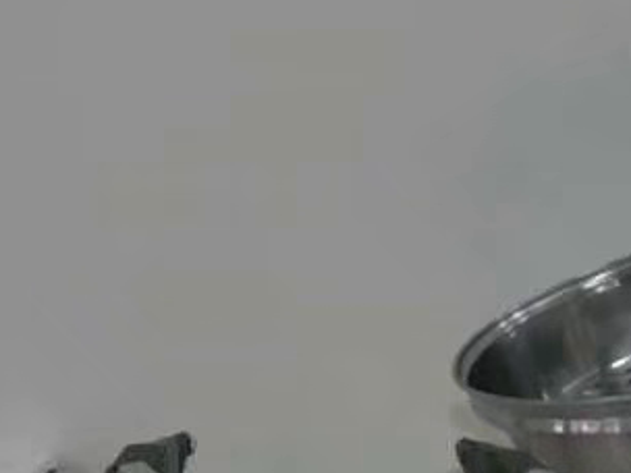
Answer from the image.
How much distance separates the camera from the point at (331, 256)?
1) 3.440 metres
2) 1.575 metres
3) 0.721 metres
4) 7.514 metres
3
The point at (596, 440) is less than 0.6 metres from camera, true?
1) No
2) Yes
2
